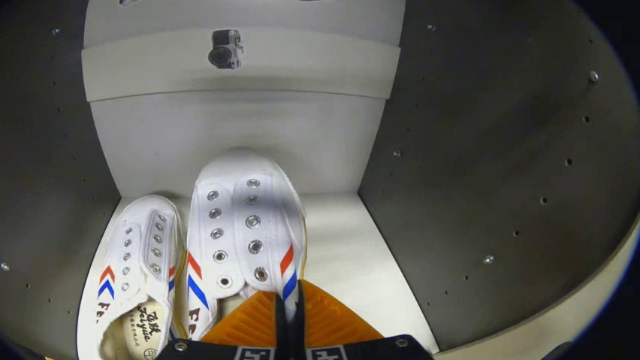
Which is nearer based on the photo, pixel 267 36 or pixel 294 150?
pixel 267 36

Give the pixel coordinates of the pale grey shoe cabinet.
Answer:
[503,148]

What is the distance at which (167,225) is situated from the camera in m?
0.19

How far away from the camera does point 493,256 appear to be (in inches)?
5.21

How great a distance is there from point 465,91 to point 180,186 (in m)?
0.32

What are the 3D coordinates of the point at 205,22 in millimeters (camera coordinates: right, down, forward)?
(-99, -167, 162)

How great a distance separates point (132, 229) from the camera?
17.0cm

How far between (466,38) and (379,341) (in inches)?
8.81

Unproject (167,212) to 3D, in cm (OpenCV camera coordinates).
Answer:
(-15.1, 3.8, 21.0)

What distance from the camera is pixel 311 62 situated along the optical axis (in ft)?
0.71

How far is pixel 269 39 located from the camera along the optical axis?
19.2cm

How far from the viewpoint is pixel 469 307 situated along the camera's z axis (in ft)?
0.46

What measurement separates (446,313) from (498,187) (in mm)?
130

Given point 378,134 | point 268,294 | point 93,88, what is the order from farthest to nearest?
1. point 378,134
2. point 93,88
3. point 268,294

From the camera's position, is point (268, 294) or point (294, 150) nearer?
point (268, 294)

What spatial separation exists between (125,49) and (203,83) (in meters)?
0.10

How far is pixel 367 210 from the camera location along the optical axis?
12.59 inches

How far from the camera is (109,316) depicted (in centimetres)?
10.0
